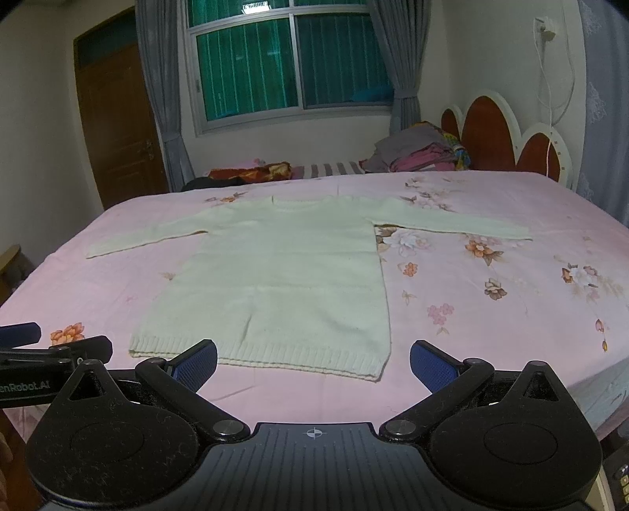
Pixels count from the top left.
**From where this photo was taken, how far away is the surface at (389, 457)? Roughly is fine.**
5 cm.

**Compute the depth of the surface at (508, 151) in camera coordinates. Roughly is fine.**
118 cm.

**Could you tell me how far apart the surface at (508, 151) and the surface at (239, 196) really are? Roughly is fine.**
136 cm.

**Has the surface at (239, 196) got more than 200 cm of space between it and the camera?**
No.

